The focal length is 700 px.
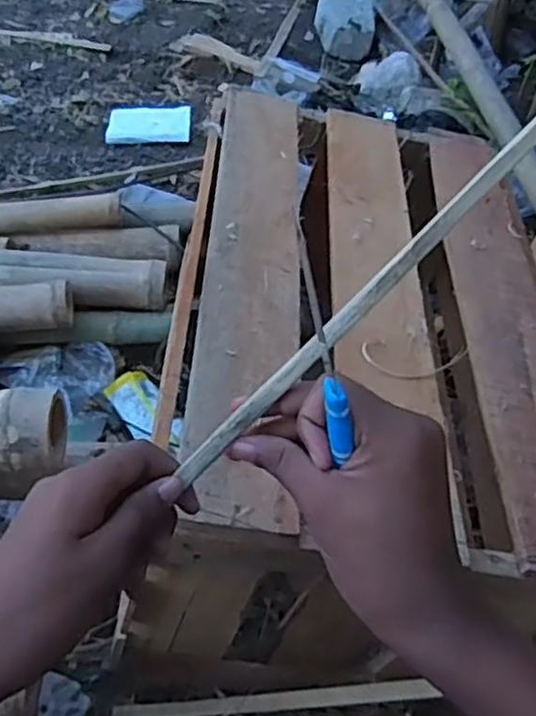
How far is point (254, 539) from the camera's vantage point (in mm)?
478

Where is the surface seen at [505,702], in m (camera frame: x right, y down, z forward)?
(0.093, 0.134, 0.293)

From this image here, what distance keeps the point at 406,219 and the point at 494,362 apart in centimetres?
19.6

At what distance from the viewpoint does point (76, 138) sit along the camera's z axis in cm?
144.6

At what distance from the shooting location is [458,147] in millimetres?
884

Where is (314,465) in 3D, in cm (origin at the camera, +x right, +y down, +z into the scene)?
(2.1, 4.9, 33.2)

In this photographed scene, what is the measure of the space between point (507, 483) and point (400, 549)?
0.269 metres

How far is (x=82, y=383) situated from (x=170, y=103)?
0.802 m

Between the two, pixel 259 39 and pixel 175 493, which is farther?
pixel 259 39

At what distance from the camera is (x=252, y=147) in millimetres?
757

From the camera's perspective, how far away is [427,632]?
11.90 inches

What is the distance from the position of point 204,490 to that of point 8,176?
42.88 inches

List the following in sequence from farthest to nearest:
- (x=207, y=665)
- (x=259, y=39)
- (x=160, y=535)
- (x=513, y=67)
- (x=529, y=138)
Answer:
(x=259, y=39) → (x=513, y=67) → (x=207, y=665) → (x=160, y=535) → (x=529, y=138)

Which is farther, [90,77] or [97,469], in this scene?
[90,77]

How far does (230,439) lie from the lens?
0.357 metres

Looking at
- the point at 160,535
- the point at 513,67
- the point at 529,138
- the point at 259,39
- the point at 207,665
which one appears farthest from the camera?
the point at 259,39

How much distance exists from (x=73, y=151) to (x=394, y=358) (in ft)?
3.442

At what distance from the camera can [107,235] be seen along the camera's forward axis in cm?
116.2

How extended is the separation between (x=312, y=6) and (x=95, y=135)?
0.774m

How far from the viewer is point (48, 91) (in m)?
1.568

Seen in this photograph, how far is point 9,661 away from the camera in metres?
0.288

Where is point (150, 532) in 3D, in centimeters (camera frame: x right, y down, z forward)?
(-5.7, 8.4, 34.8)

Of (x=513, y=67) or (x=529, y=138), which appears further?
(x=513, y=67)
